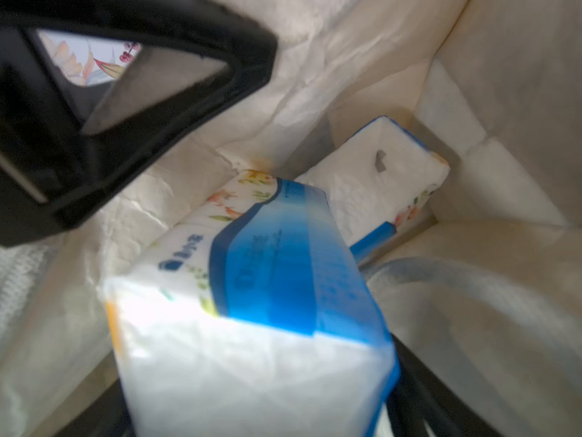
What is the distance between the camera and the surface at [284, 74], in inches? 3.3 in.
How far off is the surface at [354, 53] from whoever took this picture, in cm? Depth: 9.3 cm.
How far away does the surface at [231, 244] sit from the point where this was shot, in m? 0.078 m, roughly.
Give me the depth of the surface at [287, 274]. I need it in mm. Its depth is about 72 mm.
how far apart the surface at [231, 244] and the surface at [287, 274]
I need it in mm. About 20 mm.
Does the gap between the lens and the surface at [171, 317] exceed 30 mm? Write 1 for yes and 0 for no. 1
